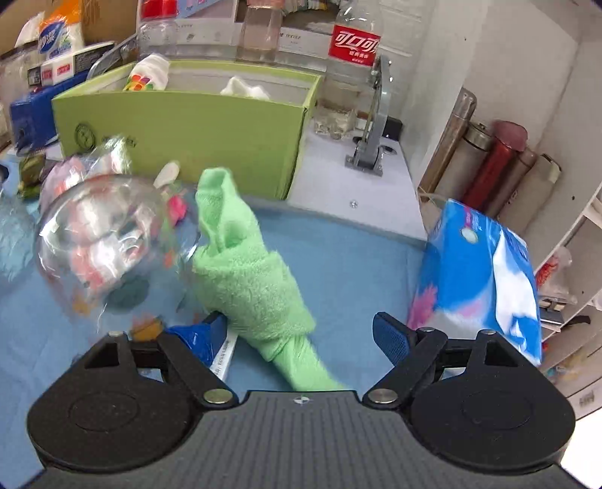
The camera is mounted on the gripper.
Does the green box near (181, 128) or the tissue pack near (485, 278) sit farther from the camera?
The green box.
Report the point-to-point distance between the tissue pack near (485, 278) and the green box near (181, 128).
25 centimeters.
The point at (365, 243) and the point at (482, 204): which of them is farther from the lens?
The point at (482, 204).
What's the length of the vector from the point at (365, 243) to the point at (473, 310)?
12 centimeters.
What's the range from the camera to the point at (256, 170)?
22 centimeters.
how much behind the point at (473, 310) is the point at (267, 183)
9 centimeters.
